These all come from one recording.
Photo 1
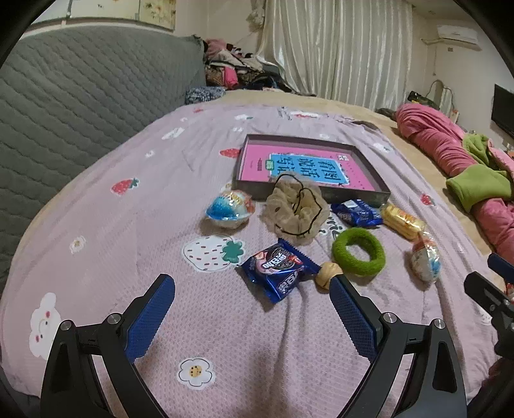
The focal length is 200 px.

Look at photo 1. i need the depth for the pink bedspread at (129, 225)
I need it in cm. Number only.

26.5

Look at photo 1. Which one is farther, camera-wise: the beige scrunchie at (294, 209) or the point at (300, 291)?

beige scrunchie at (294, 209)

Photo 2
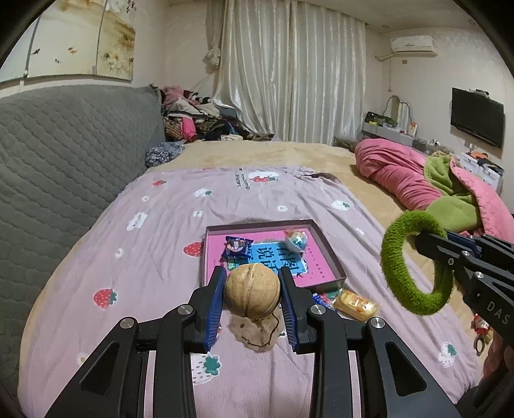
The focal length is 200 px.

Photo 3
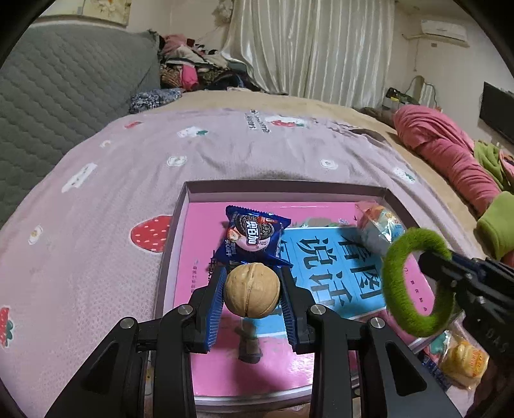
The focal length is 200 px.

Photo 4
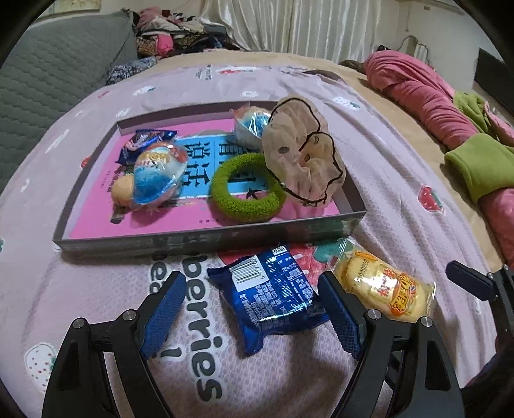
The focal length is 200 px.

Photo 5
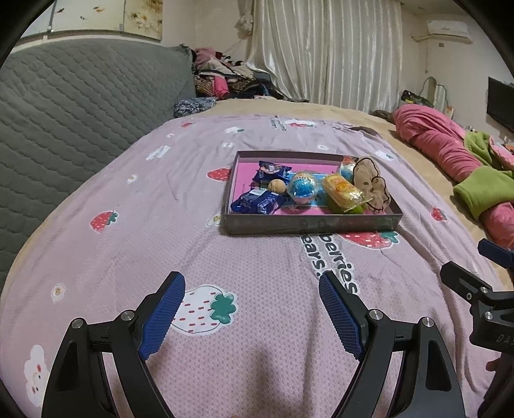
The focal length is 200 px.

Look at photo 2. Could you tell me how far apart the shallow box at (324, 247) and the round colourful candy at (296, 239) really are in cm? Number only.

9.1

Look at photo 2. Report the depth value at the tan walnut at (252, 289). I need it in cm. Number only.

9.6

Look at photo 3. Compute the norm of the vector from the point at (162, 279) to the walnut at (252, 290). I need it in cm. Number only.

8.5

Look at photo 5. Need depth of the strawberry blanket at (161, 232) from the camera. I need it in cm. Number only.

27.8

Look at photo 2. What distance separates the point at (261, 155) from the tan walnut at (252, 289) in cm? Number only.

123.8

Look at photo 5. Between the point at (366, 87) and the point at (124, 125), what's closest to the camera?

point at (124, 125)

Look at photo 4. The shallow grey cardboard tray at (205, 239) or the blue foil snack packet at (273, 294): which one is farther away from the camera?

shallow grey cardboard tray

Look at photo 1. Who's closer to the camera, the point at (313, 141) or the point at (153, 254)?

point at (153, 254)

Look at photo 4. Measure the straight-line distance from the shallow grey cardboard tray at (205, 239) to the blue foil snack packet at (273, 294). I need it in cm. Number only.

6.2

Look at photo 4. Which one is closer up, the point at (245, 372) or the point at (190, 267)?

point at (245, 372)

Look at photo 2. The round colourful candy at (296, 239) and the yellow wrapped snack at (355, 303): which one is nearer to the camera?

yellow wrapped snack

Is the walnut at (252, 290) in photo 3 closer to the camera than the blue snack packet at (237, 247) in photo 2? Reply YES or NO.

YES

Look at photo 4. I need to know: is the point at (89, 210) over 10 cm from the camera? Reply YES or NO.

YES

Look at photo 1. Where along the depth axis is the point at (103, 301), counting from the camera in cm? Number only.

17.2

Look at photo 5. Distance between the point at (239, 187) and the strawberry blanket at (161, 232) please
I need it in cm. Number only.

17.3

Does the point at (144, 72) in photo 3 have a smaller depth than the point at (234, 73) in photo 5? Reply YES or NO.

YES

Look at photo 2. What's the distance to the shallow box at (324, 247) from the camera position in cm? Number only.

49.2

